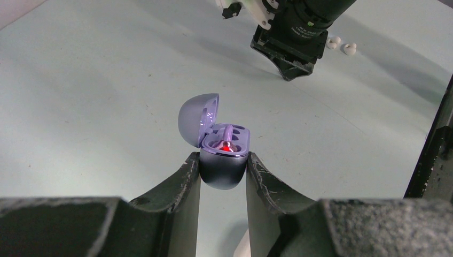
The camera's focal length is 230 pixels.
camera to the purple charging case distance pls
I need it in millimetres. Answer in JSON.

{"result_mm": 122}

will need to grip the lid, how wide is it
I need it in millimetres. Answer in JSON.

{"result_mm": 21}

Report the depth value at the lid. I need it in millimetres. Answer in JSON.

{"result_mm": 128}

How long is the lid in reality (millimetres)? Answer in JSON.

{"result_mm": 31}

